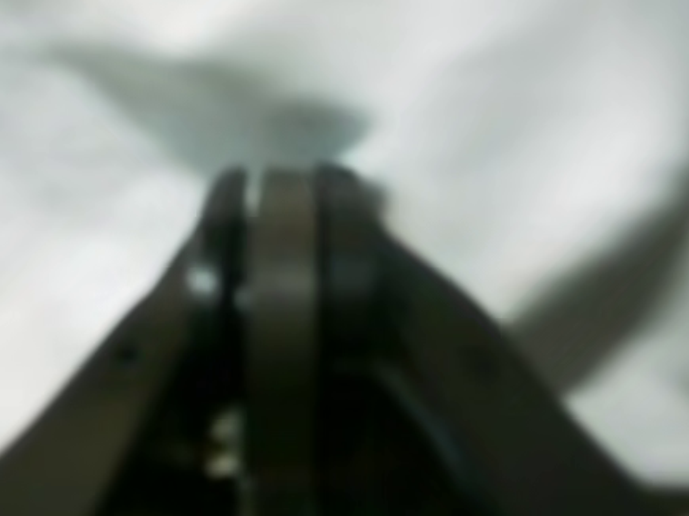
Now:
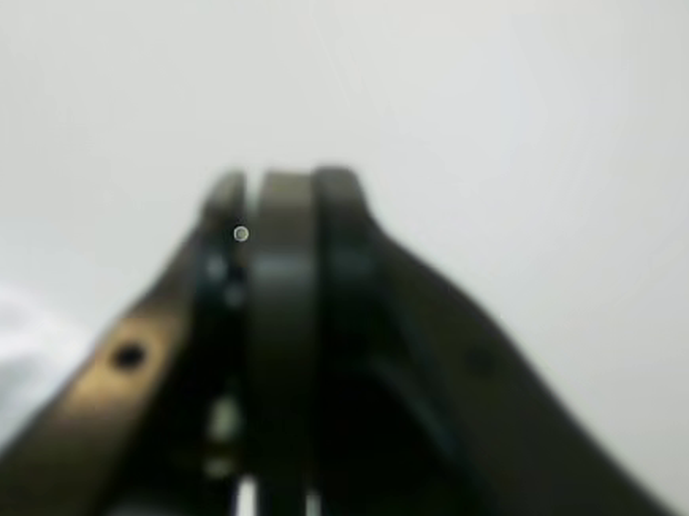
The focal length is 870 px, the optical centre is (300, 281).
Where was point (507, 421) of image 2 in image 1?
on the gripper
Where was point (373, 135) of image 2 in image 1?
out of view
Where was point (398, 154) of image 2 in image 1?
out of view
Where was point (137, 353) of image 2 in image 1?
on the gripper
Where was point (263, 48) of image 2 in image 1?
out of view
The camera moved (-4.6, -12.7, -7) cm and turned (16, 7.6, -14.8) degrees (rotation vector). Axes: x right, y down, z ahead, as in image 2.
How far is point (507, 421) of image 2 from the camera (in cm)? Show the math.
In image 1: it moves with the camera, so can't triangulate
Estimated depth ≈ 7.5 cm
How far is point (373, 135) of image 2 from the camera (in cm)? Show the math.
In image 1: out of view, so can't triangulate
Estimated depth ≈ 30.1 cm
